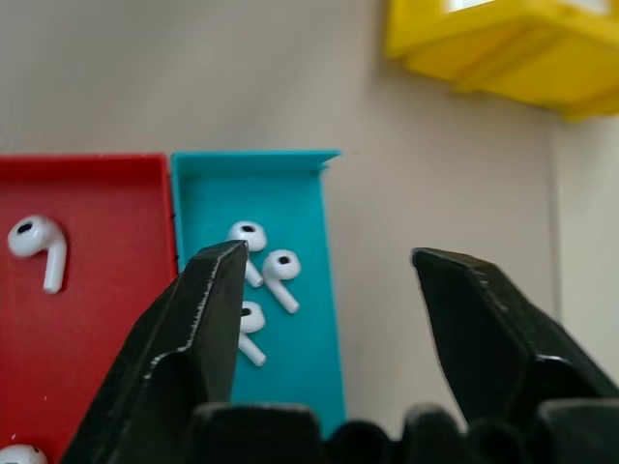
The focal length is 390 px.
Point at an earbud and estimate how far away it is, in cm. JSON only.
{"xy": [35, 234], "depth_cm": 14.7}
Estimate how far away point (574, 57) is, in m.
0.19
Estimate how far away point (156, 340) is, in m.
0.06
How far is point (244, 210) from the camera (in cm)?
18.3
